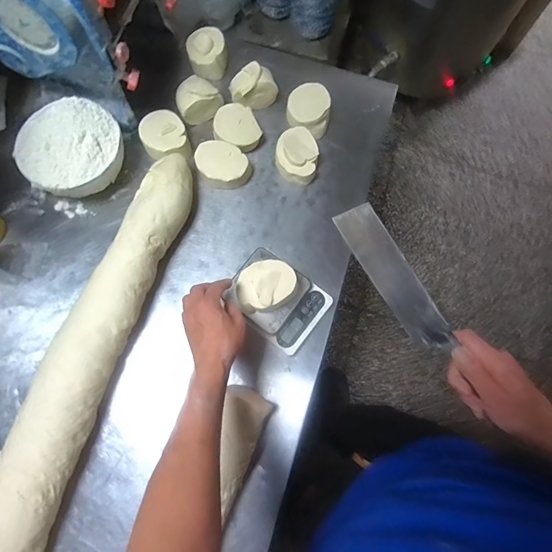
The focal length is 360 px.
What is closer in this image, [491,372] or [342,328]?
[491,372]

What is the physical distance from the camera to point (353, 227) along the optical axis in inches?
18.06

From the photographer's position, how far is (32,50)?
58.7 centimetres

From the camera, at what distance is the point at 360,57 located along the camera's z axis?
188.0 cm

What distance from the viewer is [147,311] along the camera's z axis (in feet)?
2.212

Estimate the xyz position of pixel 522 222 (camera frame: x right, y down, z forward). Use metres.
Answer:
(1.189, -0.257, 1.745)

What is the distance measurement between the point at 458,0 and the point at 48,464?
185.1 cm

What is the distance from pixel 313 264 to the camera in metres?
0.726

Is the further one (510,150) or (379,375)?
(510,150)

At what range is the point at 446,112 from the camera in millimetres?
1897

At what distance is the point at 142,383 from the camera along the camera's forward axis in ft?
2.114

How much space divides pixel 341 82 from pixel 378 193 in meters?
0.924

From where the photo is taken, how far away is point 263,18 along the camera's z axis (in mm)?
1737

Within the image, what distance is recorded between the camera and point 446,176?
5.812 ft

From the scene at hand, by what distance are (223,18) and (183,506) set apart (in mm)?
1836

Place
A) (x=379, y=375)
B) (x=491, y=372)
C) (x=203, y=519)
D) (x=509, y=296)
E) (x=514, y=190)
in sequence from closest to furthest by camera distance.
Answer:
(x=203, y=519)
(x=491, y=372)
(x=379, y=375)
(x=509, y=296)
(x=514, y=190)

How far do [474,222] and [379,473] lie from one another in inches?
62.20

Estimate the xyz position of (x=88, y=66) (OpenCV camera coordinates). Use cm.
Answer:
(-32.7, -36.5, 63.2)

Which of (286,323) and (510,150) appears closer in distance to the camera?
(286,323)

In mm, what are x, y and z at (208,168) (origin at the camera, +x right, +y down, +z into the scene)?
(-133, -212, 717)

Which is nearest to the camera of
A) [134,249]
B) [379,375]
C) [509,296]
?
[134,249]

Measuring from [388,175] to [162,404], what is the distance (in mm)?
1499

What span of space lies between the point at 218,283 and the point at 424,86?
1649 millimetres
